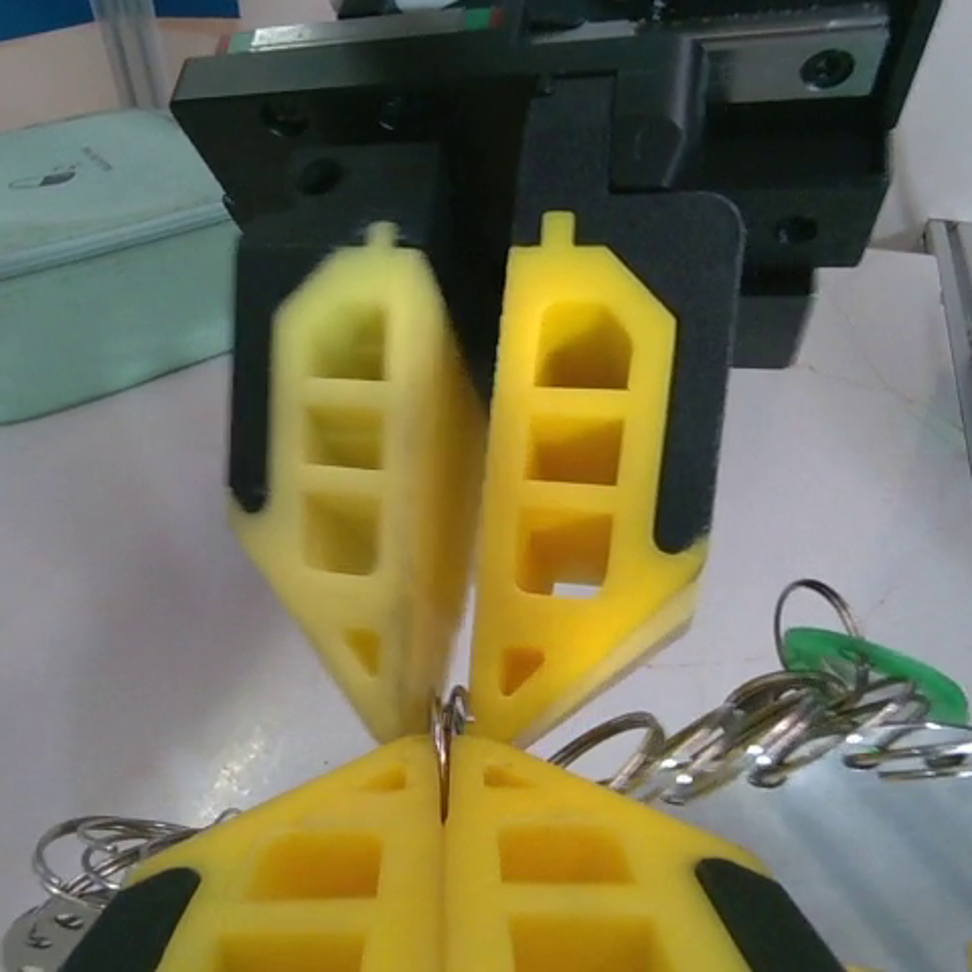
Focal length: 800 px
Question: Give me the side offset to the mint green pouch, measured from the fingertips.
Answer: left: 18.9 cm

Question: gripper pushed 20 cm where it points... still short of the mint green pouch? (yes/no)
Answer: yes

